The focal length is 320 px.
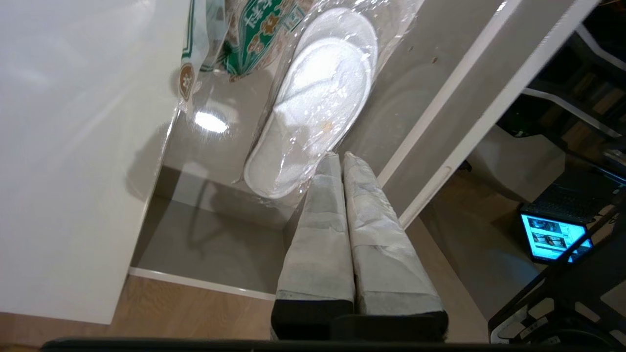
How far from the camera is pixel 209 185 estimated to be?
0.545 meters

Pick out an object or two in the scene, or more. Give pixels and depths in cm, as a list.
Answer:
- snack bag (254,33): 31.6 cm

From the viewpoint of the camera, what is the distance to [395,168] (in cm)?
38.0

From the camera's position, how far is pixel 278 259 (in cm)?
55.2

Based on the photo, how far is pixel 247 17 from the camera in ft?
0.978

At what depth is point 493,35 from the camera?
1.009 ft

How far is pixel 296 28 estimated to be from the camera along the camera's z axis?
1.311ft

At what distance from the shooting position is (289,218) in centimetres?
60.4
